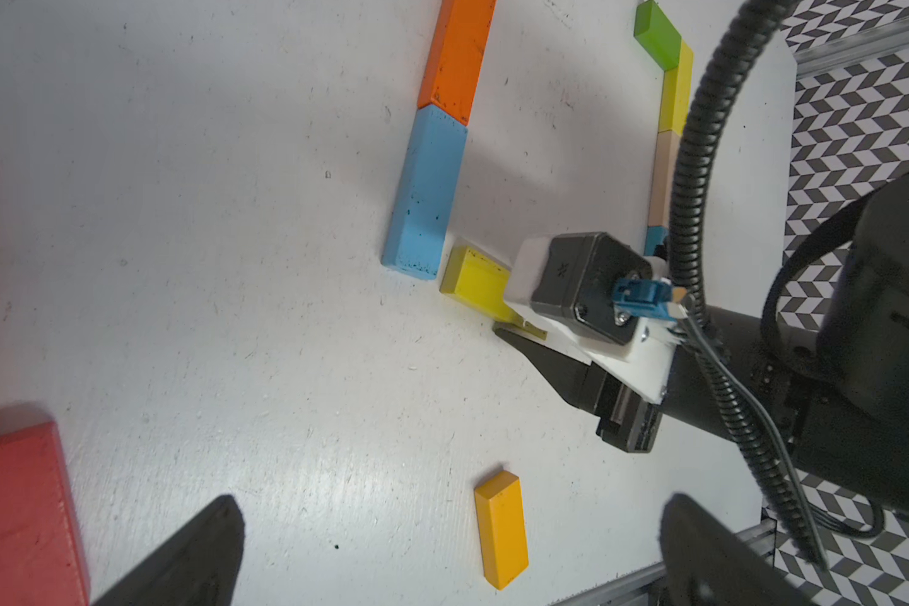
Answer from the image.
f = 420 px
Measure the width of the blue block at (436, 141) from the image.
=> 3.2cm wide.
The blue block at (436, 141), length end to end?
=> Probably 8.8cm.
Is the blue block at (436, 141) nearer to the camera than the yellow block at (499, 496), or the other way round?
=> It's the blue block.
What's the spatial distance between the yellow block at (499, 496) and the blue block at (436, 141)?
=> Roughly 21.3cm.
